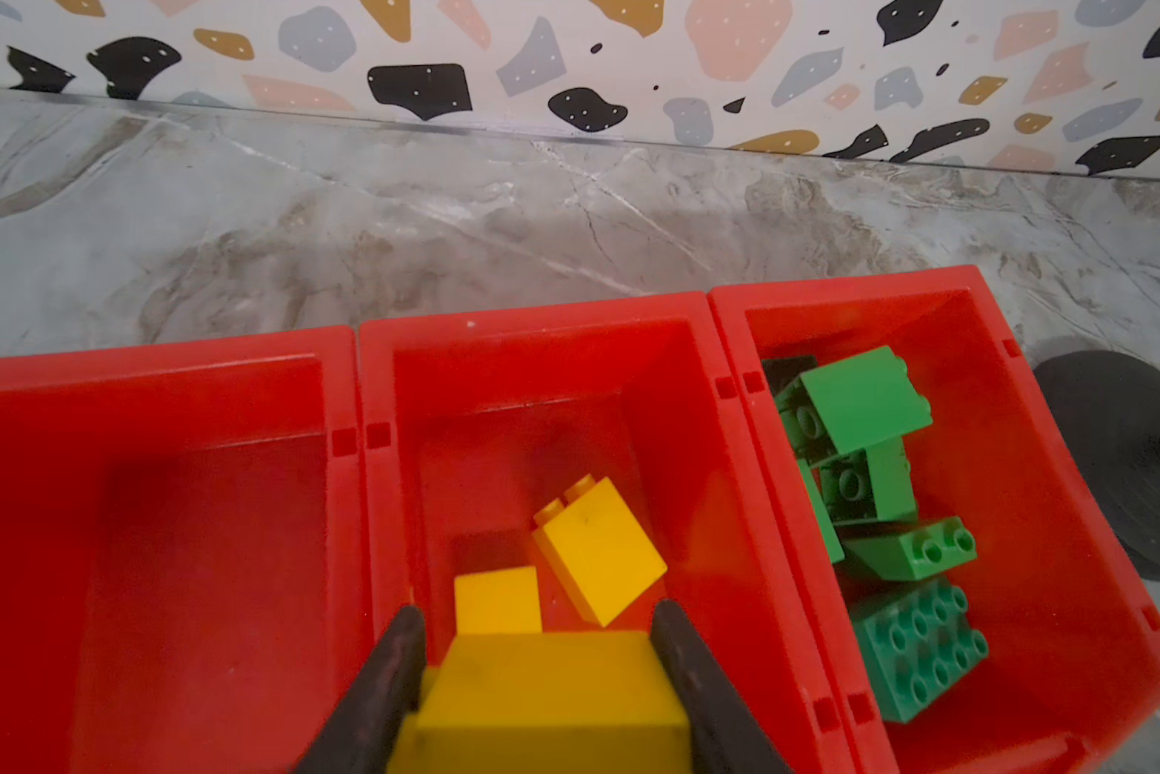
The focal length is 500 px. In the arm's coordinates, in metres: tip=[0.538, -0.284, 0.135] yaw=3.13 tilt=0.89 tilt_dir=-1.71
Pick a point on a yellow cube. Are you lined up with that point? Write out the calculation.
Yellow cube: pixel (562, 701)
Going straight down, the gripper lands at: (531, 643)
Error right in the picture ≈ 0.001 m
Error up in the picture ≈ -0.005 m
Picture right, in the arm's axes = (cos(yaw), sin(yaw)) = (cos(3.13), sin(3.13)) = (-1.000, 0.012)
Picture up, in the arm's axes = (-sin(yaw), cos(yaw)) = (-0.012, -1.000)
Move = error right × picture right + error up × picture up = 0.001 × (-1.000, 0.012) + (-0.005) × (-0.012, -1.000) = (-0.001, 0.005) m
New position = tip + move = (0.538, -0.284) + (-0.001, 0.005) = (0.537, -0.279) m
Distance to move = √((-0.001)² + 0.005²) = 0.005 m
Lined up (within 0.02 m)? 0.005 < 0.02, so yes
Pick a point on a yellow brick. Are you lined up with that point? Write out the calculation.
Yellow brick: pixel (601, 556)
Going straight down, the gripper lands at: (531, 643)
Error right in the picture ≈ 0.040 m
Error up in the picture ≈ 0.019 m
Picture right, in the arm's axes = (cos(yaw), sin(yaw)) = (cos(3.13), sin(3.13)) = (-1.000, 0.012)
Picture up, in the arm's axes = (-sin(yaw), cos(yaw)) = (-0.012, -1.000)
Move = error right × picture right + error up × picture up = 0.040 × (-1.000, 0.012) + 0.019 × (-0.012, -1.000) = (-0.040, -0.019) m
New position = tip + move = (0.538, -0.284) + (-0.040, -0.019) = (0.498, -0.303) m
Distance to move = √((-0.040)² + (-0.019)²) = 0.044 m
Lined up (within 0.02 m)? 0.044 ≥ 0.02, so no
